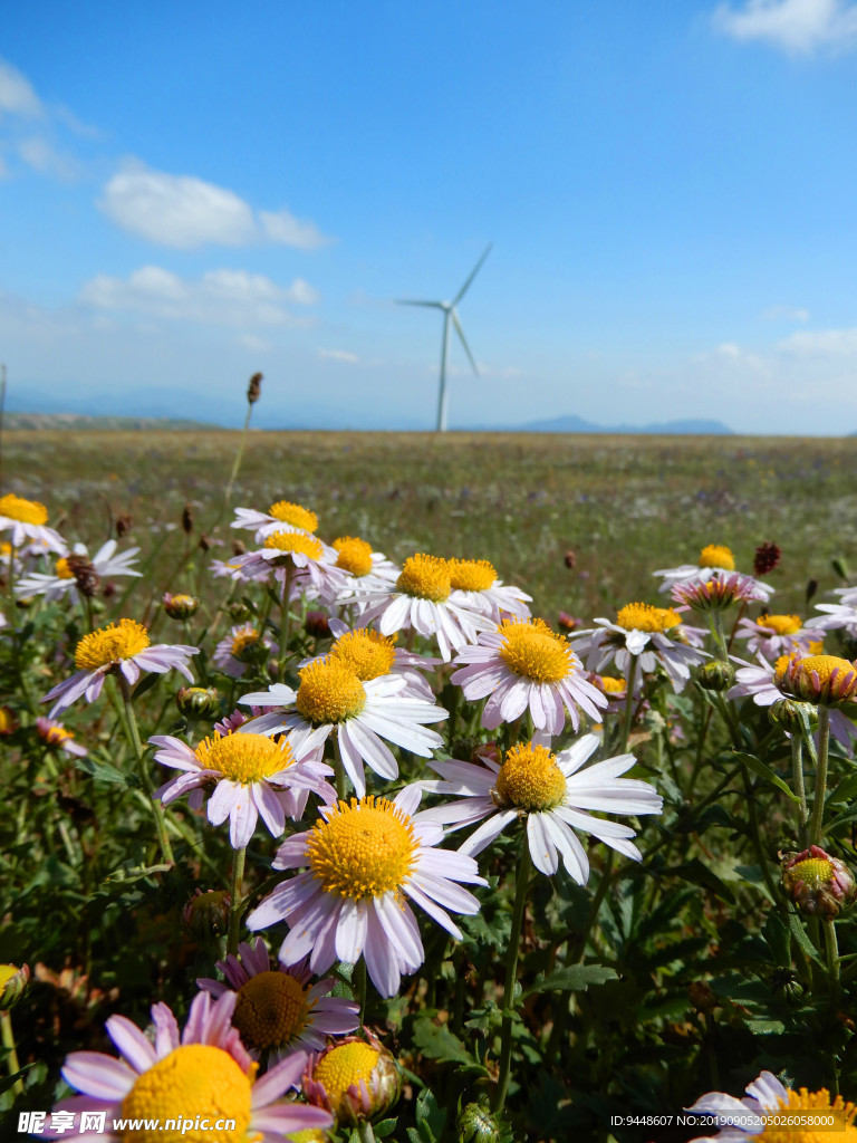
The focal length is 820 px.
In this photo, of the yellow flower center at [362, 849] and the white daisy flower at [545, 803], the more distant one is the white daisy flower.
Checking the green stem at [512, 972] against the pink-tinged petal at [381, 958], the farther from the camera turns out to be the green stem.
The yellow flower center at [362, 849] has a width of 2 cm.
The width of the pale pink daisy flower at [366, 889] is 4 cm.
